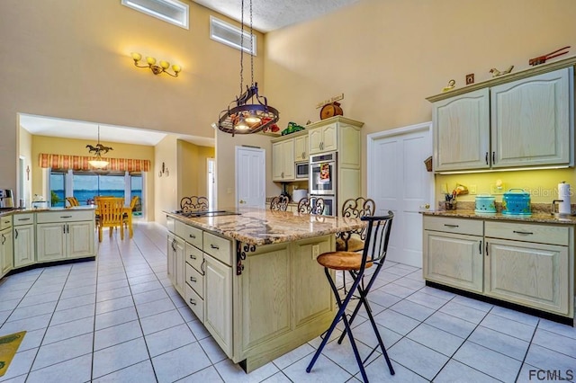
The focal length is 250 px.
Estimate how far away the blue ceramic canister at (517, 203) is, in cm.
248.0
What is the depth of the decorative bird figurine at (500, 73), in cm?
264.6
